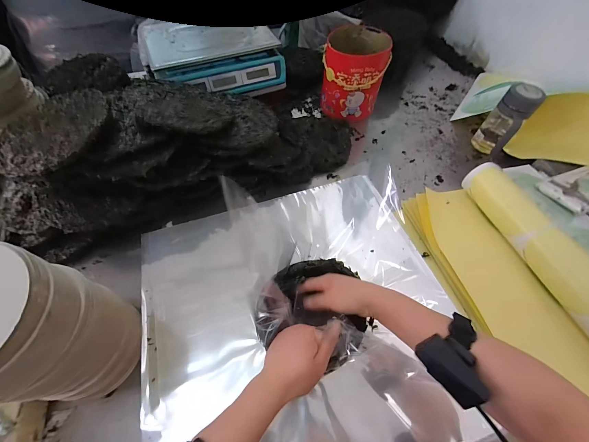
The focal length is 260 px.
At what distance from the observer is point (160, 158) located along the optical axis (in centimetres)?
45.9

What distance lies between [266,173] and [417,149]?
436 mm

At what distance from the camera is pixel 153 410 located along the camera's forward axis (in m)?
0.389

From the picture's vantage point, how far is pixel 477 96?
0.820 meters

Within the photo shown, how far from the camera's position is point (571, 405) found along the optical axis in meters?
0.240

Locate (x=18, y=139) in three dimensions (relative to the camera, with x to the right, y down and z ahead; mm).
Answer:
(-476, -140, 450)

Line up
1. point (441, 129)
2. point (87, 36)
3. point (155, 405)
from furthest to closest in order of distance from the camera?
point (87, 36), point (441, 129), point (155, 405)

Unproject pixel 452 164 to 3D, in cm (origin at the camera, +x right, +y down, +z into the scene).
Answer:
(42.6, -15.2, 70.5)

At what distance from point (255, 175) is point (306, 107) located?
35.3 centimetres

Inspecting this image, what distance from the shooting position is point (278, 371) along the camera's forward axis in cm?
32.6

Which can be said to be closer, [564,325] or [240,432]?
[240,432]

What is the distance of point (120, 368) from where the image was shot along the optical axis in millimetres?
404

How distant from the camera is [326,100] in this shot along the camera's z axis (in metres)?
0.766

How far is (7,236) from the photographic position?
53.1 centimetres

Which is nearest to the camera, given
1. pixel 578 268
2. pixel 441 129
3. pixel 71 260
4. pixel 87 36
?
pixel 578 268

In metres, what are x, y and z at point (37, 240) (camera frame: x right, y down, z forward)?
(-0.512, 0.039, 0.518)

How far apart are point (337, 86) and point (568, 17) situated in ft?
2.181

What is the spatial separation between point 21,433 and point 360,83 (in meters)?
0.913

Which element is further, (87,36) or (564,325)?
(87,36)

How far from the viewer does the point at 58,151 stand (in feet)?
1.353

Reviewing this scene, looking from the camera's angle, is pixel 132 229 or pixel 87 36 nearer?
pixel 132 229

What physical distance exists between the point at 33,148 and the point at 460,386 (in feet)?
2.258

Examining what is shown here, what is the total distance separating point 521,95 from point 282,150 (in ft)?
1.899
